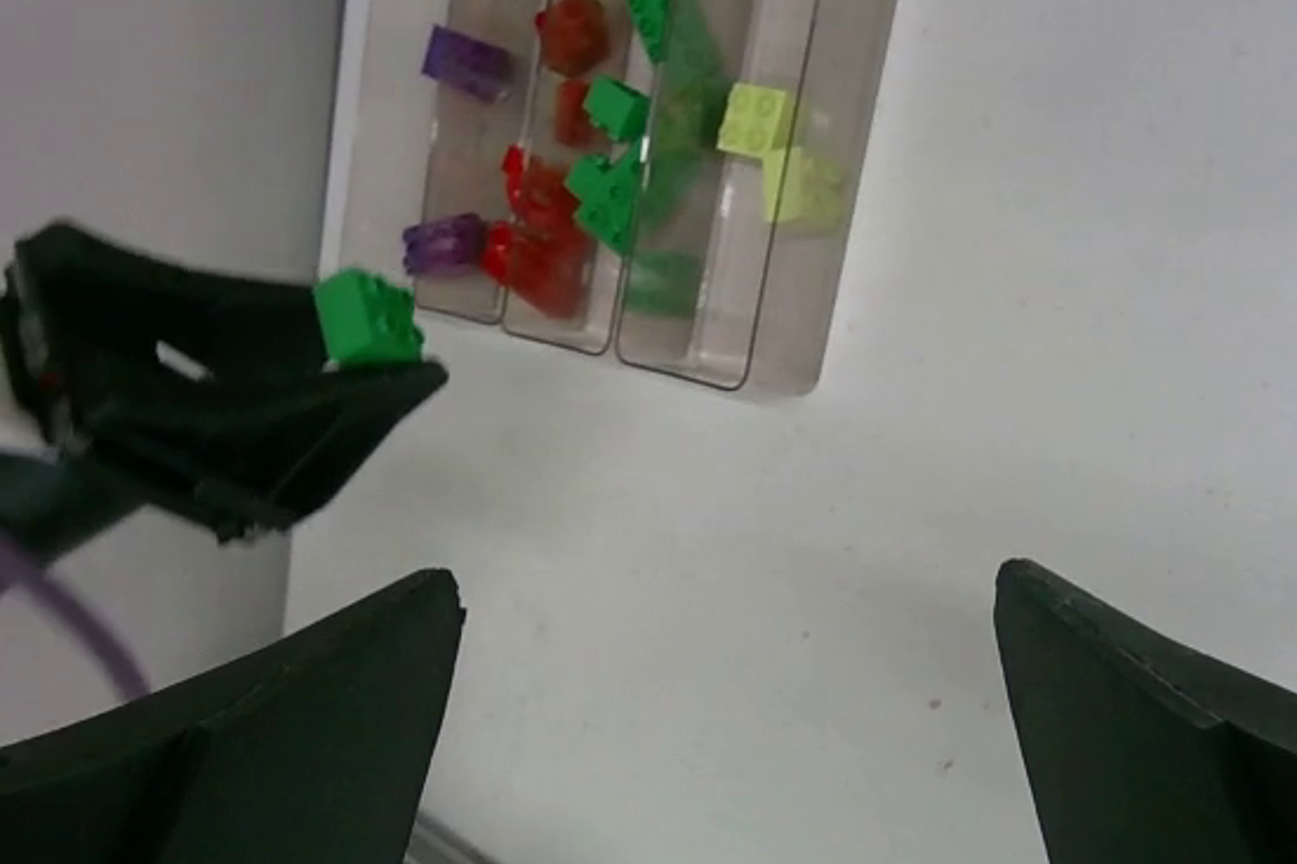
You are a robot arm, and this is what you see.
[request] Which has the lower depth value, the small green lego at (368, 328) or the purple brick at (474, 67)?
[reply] The small green lego is in front.
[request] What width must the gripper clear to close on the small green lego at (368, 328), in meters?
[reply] I'd estimate 0.031 m.
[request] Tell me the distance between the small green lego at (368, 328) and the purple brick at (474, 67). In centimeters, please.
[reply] Around 26.7 cm, point to point.
